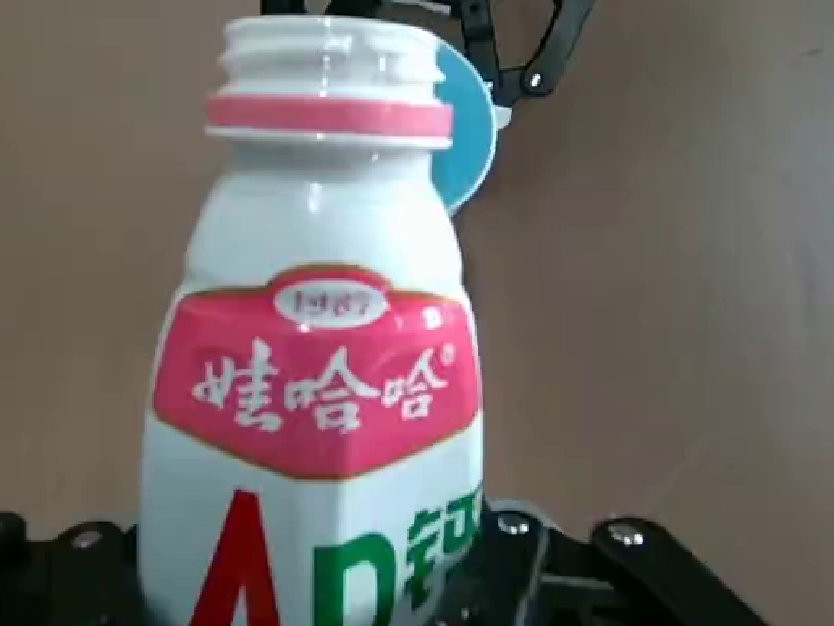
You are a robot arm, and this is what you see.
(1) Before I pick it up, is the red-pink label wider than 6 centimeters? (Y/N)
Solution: N.
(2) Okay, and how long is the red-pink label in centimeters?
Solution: Approximately 4.8 centimeters.
